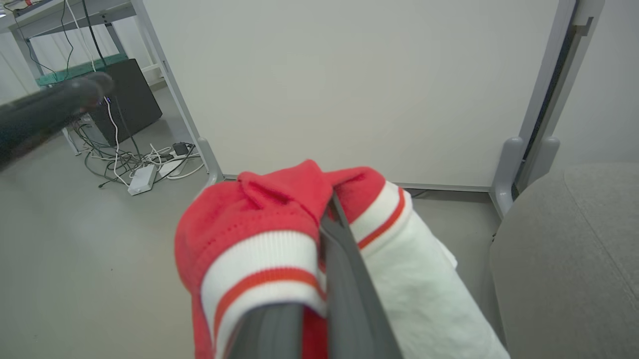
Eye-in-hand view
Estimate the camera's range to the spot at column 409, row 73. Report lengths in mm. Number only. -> 574
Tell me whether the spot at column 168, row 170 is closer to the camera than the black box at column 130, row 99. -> Yes.
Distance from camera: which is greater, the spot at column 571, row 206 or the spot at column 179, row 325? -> spot at column 179, row 325
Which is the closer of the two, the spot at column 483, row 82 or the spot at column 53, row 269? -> spot at column 483, row 82
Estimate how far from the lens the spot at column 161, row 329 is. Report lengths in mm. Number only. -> 574
